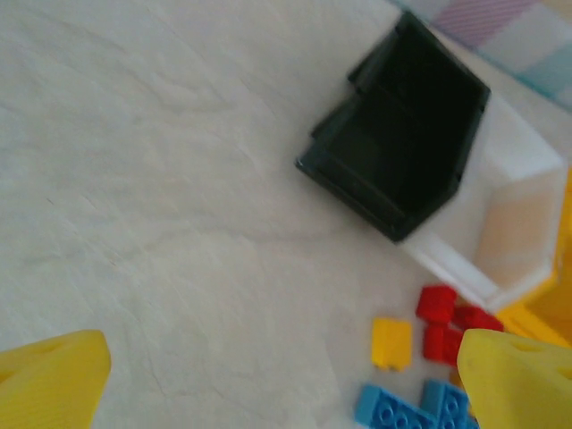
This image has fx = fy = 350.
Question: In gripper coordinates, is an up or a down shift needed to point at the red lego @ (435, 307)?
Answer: Down.

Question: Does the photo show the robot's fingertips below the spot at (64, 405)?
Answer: No.

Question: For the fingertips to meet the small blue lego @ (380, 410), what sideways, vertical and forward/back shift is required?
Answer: Right by 8 cm, down by 19 cm, forward by 11 cm.

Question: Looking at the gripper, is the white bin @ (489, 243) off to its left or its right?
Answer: Right.

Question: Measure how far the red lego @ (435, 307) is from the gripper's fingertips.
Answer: ~27 cm.

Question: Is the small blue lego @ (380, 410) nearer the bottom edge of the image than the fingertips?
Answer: Yes.

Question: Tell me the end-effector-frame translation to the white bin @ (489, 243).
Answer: Right by 23 cm, down by 12 cm, forward by 26 cm.

